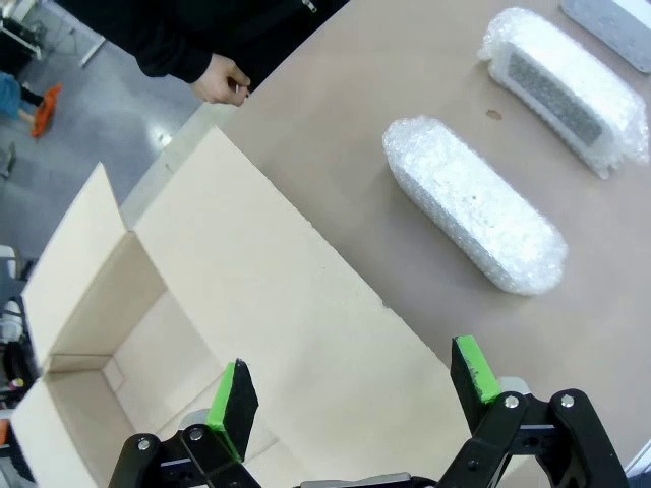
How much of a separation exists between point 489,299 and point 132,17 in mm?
582

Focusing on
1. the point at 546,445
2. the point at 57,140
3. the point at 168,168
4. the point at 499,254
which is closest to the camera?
the point at 546,445

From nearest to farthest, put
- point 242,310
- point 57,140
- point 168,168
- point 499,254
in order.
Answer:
point 499,254, point 242,310, point 168,168, point 57,140

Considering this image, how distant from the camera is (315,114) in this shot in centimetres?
38.7

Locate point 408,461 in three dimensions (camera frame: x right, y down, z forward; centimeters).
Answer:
(5.4, 13.6, 20.5)

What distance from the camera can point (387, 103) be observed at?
0.36 meters

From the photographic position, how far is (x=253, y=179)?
0.875 feet

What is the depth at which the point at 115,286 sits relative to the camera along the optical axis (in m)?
0.35

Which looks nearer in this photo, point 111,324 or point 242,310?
point 242,310

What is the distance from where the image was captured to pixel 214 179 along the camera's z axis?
0.919 ft

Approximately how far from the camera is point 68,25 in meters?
2.51

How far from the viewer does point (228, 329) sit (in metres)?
0.26

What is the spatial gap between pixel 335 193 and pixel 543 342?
24.6cm

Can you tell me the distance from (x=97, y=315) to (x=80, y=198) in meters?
0.14

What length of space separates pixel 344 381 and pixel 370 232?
0.16 meters

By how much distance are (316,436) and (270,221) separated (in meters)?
0.15

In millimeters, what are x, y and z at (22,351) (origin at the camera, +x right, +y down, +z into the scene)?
(-2007, 685, 1797)

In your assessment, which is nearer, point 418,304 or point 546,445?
point 546,445

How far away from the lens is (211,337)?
265 mm

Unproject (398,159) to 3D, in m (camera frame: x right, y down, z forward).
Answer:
(0.056, -0.068, 0.270)

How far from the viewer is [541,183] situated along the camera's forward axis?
11.83 inches

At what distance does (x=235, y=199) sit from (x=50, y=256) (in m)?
0.29
